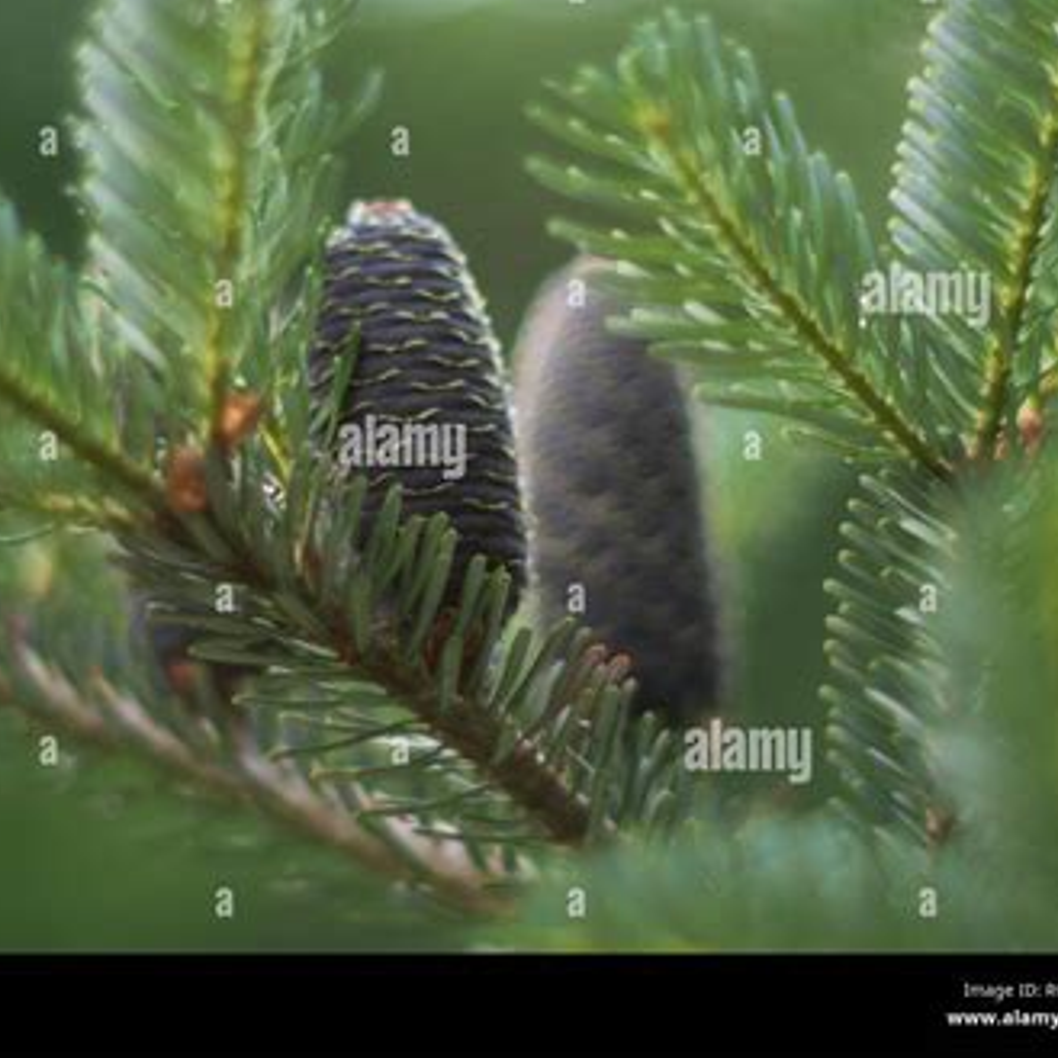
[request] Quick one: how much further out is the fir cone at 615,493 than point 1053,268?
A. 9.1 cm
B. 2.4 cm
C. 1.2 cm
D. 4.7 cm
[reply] A. 9.1 cm
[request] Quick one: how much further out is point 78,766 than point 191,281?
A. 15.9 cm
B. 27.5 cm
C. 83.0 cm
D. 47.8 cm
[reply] A. 15.9 cm
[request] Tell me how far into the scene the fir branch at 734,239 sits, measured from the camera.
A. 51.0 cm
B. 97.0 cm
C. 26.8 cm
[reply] A. 51.0 cm
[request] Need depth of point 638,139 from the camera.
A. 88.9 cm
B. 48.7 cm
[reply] B. 48.7 cm
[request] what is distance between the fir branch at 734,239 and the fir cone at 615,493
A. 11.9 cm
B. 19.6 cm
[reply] A. 11.9 cm
